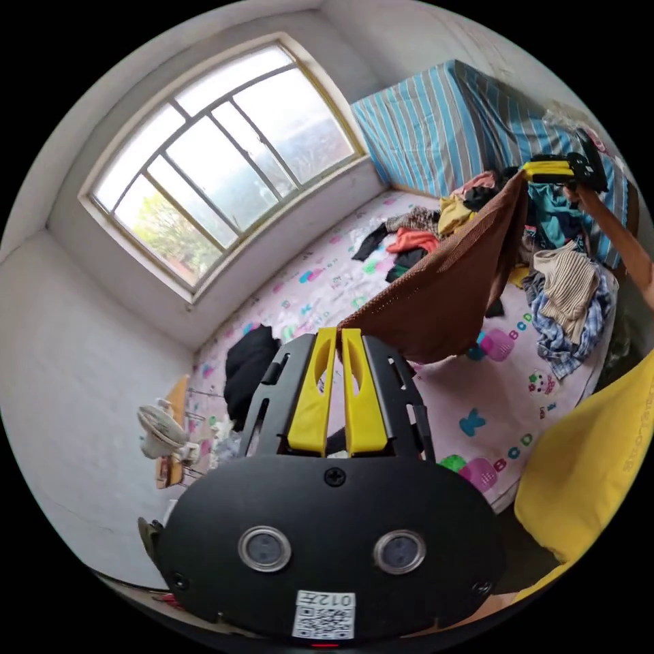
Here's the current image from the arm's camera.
How far does the camera sit from the spot at x=242, y=361?
Answer: 1.18 m
how about the spot at x=257, y=303, is it farther than 4 m from the camera
Yes or no?
Answer: no
camera to the spot at x=359, y=237 distance pls
Answer: 1.40 m
quick check: the spot at x=251, y=293 or the spot at x=347, y=184 closer to cam?
Answer: the spot at x=347, y=184
Between the spot at x=359, y=237 and the spot at x=347, y=184, what's the distance?
Answer: 0.70 m
